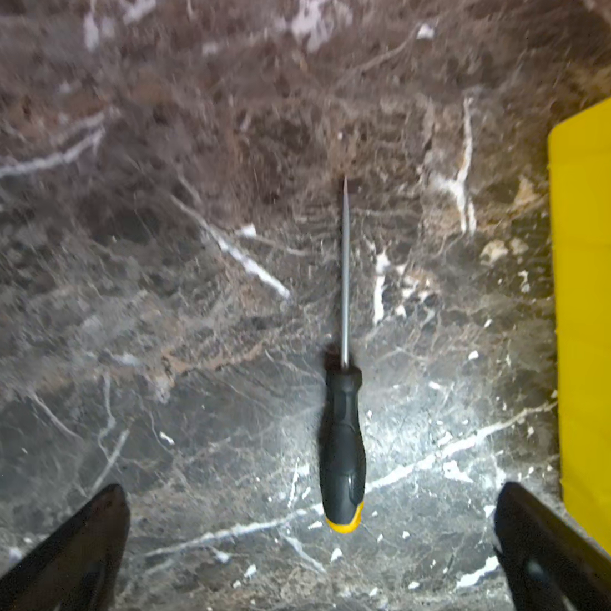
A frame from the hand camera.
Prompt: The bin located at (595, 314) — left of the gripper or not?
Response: no

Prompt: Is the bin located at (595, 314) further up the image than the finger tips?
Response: yes

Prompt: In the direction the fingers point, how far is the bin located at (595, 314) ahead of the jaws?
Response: 4.0 in

